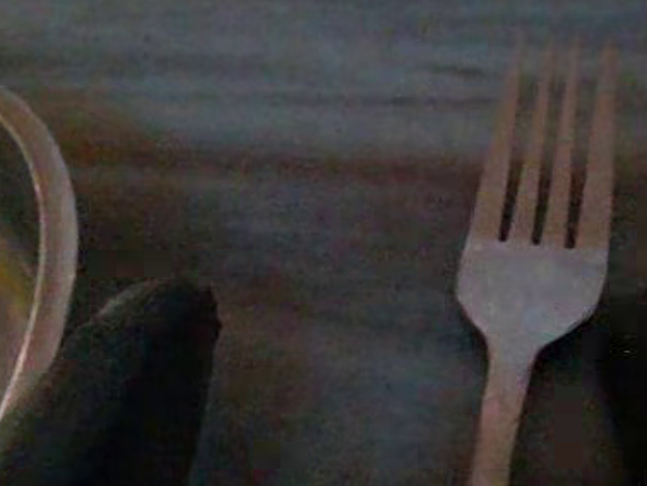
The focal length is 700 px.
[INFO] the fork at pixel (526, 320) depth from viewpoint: 10.0 centimetres
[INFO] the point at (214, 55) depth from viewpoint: 16.5 centimetres
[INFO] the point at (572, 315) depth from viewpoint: 10.0 centimetres
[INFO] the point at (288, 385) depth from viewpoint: 10.8 centimetres
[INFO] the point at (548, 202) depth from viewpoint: 11.6 centimetres
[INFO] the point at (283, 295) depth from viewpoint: 12.0 centimetres
